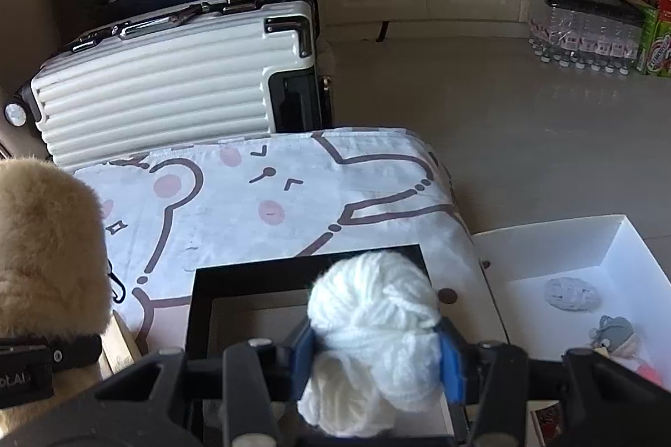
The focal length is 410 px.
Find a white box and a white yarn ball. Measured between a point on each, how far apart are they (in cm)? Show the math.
White box: at (602, 251), depth ≈ 60.3 cm
White yarn ball: at (374, 304), depth ≈ 12.6 cm
Gap in the image plane ≈ 36.6 cm
Depth gap = 60.3 − 12.6 = 47.7 cm
Distance = √(gap in the image plane² + depth gap²) = √(36.6² + 47.7²) = 60.1 cm
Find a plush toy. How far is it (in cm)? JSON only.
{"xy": [31, 274], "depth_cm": 12.9}
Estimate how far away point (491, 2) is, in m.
1.29
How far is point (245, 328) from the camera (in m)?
0.37
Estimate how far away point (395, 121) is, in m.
0.98
